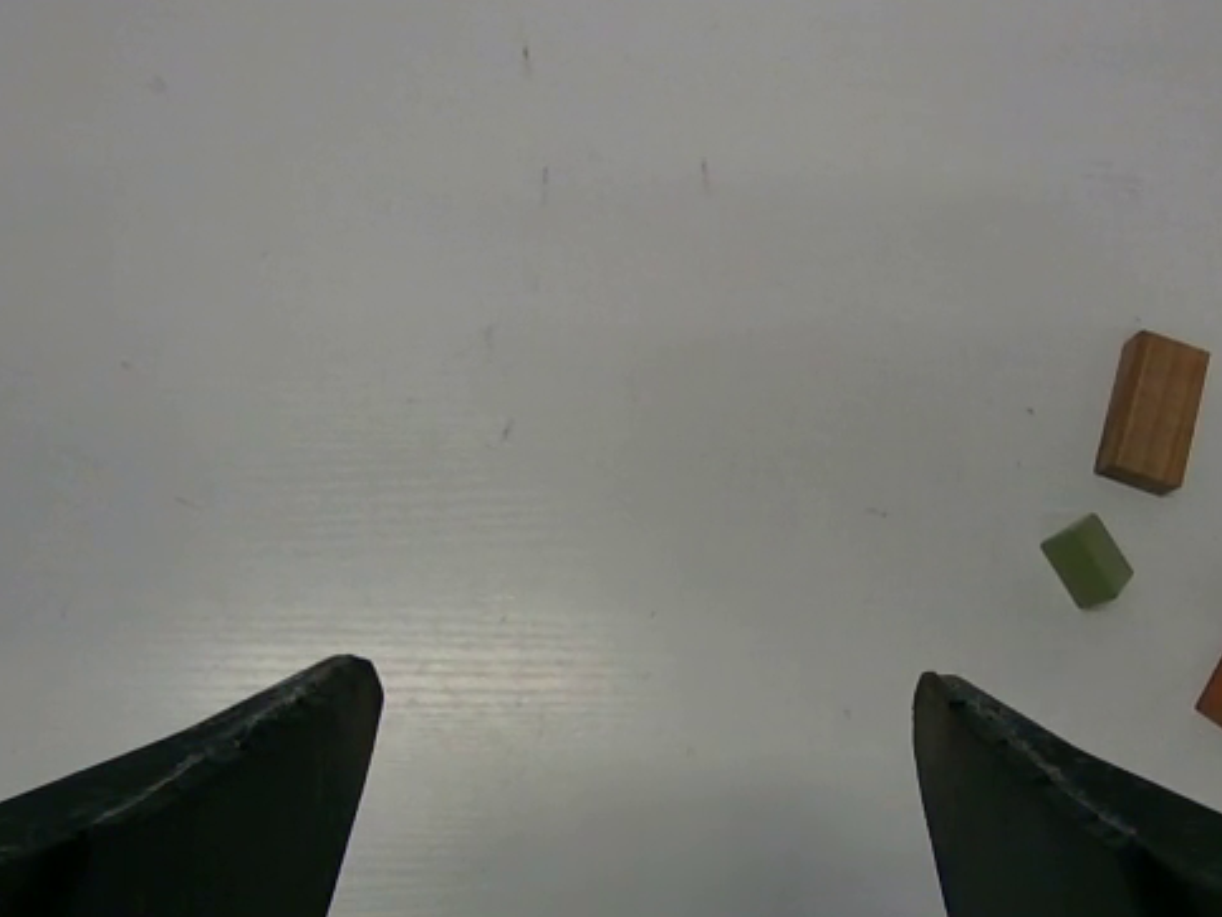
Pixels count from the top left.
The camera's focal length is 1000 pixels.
1. If every pixel's y were replaced by height minus y, which side would the olive-green block near (1086, 557) land on, left or right?
right
2. In a per-half count of items, which half's total, right or left, does the brown block near (1147, 435) add to?
right
3. Of two statements, 'the brown block near (1147, 435) is left of the centre' and 'the brown block near (1147, 435) is right of the centre', which is true, the first or the second?
the second
